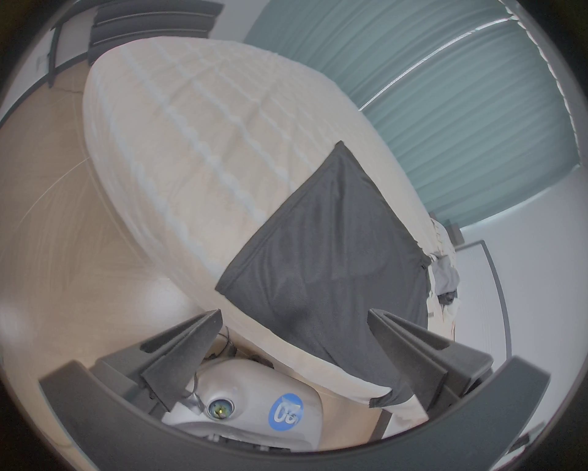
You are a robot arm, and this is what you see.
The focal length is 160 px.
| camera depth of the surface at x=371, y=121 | 120.7 centimeters |
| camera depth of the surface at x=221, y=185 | 16.2 centimeters |
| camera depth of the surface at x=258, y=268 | 15.8 centimeters |
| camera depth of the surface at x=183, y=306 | 43.2 centimeters |
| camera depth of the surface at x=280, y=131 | 25.5 centimeters |
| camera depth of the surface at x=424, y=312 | 38.9 centimeters |
